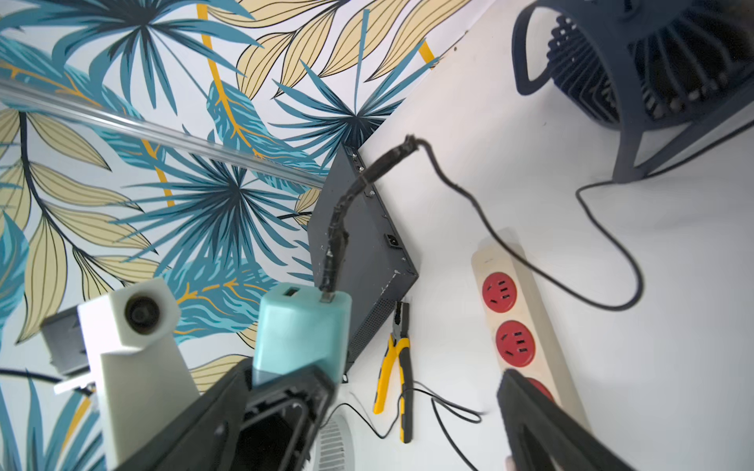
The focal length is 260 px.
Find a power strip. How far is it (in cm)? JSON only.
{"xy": [526, 281], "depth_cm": 25.6}
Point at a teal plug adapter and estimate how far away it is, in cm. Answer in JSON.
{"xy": [301, 330], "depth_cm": 11.6}
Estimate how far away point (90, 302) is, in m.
0.125
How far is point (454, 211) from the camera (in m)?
0.373
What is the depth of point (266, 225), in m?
0.792
